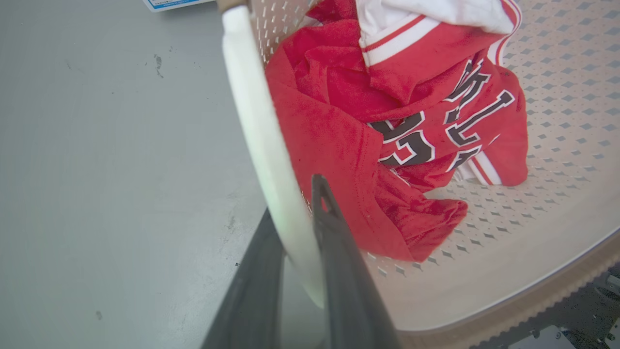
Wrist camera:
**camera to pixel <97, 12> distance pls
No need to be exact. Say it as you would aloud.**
thirteen inches

